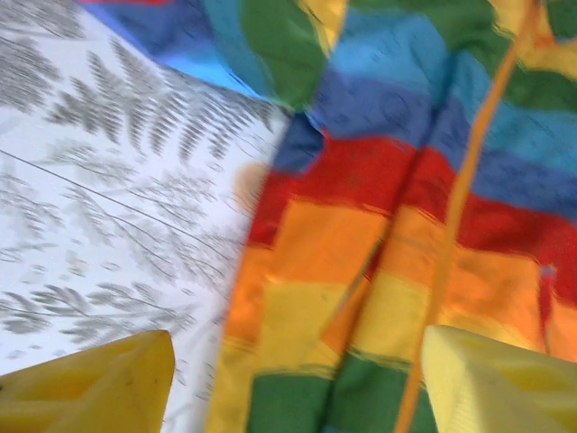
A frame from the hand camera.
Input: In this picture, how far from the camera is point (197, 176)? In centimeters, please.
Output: About 23.5 cm
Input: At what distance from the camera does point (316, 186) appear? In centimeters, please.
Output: About 24.7 cm
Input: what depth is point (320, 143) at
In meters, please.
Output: About 0.246 m
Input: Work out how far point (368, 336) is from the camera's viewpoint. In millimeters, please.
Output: About 242 mm
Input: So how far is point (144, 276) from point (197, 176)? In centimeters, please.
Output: About 7.2 cm
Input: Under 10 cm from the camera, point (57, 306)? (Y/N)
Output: N
